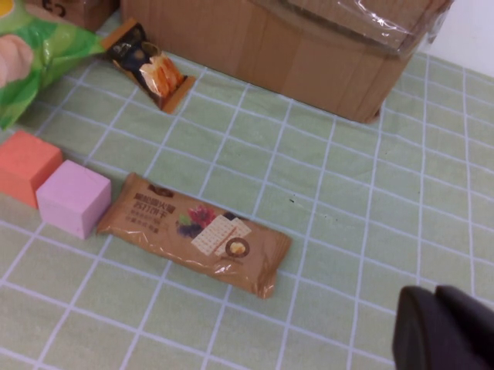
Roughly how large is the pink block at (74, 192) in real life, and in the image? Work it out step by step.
Real size ≈ 4.7 cm
Edge pixels: (58, 226), (87, 168)
Apparent size = √((87 − 58)² + (226 − 168)²) = 65 px
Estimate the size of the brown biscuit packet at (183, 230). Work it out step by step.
Real size ≈ 13.0 cm
Edge pixels: (115, 203), (277, 267)
Apparent size = √((277 − 115)² + (267 − 203)²) = 174 px
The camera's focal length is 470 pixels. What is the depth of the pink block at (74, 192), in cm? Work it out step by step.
Depth = focal length × real size / apparent size = 470 × 4.7 / 65 = 34.0 cm
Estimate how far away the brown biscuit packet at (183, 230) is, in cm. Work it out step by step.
Depth = focal length × real size / apparent size = 470 × 13.0 / 174 = 35.1 cm
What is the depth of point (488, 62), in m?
0.587
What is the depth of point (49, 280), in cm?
32.0
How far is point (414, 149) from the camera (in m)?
0.482
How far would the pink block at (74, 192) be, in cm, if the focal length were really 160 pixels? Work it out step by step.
Depth = focal length × real size / apparent size = 160 × 4.7 / 65 = 11.6 cm
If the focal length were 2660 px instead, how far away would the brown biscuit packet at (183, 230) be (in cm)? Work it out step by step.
Depth = focal length × real size / apparent size = 2660 × 13.0 / 174 = 198.7 cm
